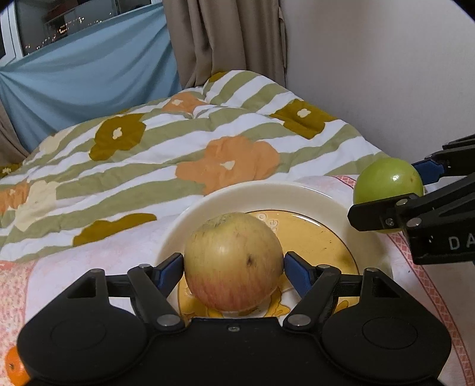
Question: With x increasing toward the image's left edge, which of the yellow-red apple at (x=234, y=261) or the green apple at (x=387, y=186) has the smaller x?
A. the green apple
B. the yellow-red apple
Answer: A.

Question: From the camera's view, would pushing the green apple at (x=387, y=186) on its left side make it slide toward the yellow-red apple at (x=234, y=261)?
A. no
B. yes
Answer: A.

